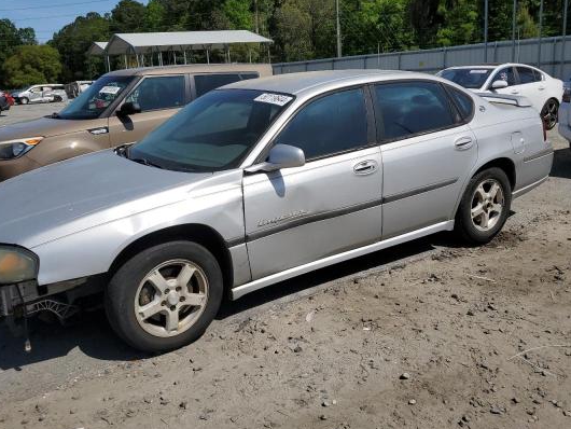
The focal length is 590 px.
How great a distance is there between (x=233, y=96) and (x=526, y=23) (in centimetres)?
3652

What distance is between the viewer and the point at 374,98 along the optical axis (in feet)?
15.0

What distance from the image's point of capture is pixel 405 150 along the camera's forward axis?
4580mm

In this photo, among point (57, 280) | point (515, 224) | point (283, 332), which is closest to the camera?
point (57, 280)

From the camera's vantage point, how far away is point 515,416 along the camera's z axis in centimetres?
292

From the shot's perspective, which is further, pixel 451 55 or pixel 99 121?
pixel 451 55

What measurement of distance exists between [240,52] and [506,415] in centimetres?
5609

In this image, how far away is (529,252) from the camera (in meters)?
5.19

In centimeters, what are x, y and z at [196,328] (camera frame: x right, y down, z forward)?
(-57, 72, 374)

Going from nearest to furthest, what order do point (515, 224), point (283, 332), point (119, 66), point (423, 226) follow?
point (283, 332), point (423, 226), point (515, 224), point (119, 66)

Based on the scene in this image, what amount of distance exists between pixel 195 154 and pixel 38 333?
1.64m

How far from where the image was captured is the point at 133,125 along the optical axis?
23.2 ft

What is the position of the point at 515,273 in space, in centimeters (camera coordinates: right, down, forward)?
(184, 47, 473)

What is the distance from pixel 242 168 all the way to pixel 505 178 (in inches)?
106

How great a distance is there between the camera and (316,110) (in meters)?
4.26

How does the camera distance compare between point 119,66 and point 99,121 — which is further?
point 119,66

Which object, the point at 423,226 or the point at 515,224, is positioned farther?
the point at 515,224

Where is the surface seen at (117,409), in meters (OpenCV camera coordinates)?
(-0.89, 1.04, 3.13)

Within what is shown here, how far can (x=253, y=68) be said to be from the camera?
8376 mm

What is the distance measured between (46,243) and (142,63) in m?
38.4

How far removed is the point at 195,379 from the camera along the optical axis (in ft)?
11.1

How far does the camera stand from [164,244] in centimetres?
352

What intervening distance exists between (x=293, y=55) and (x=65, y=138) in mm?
52607
